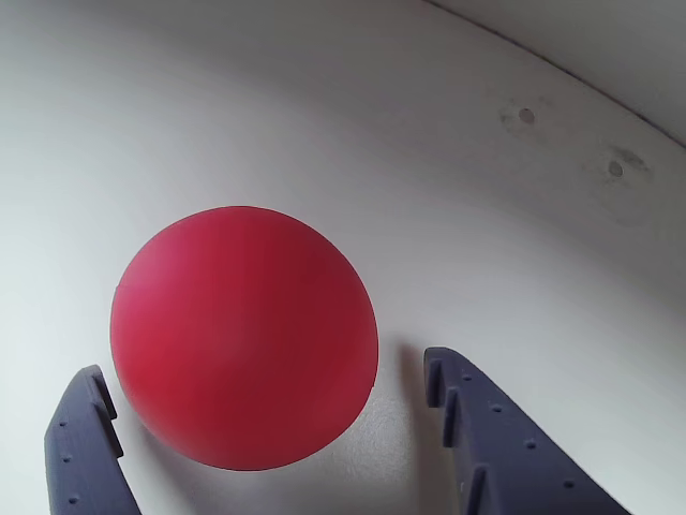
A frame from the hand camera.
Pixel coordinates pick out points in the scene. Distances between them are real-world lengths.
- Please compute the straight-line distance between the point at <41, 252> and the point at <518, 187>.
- Around 0.153 m, point to point.
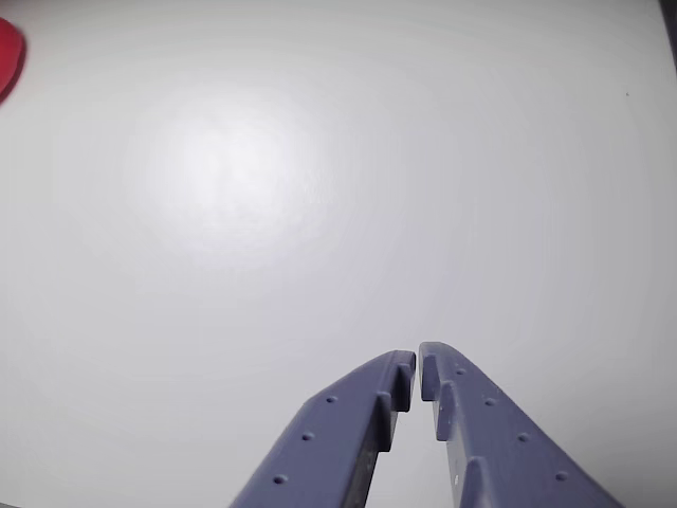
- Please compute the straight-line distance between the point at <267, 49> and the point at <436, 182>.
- Around 0.126 m, point to point.
